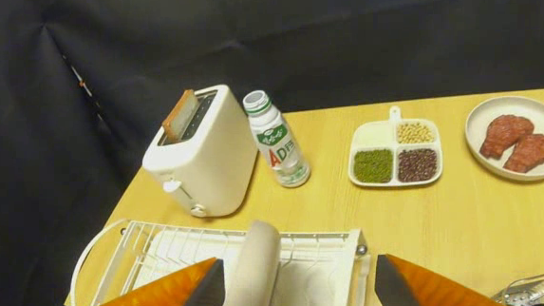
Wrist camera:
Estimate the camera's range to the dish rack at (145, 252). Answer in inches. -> 20.2 inches
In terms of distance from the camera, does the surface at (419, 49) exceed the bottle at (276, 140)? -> yes
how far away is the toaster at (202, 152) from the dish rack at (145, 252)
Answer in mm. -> 255 millimetres
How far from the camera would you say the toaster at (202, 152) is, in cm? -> 44.9 centimetres
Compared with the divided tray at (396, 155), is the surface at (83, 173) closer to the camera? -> no
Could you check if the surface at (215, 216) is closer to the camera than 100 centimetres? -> yes
